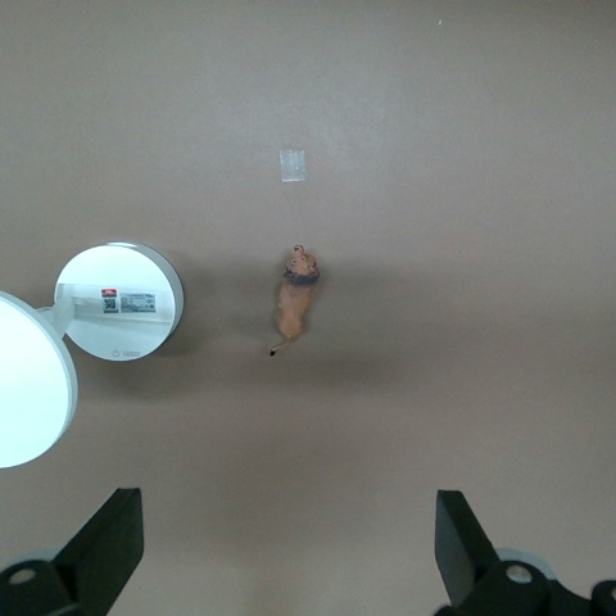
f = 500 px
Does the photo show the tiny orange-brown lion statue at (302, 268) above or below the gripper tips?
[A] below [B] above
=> [B]
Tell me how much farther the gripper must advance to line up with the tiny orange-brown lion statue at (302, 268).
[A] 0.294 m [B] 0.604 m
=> [A]
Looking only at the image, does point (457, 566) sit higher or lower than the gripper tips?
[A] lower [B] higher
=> [A]
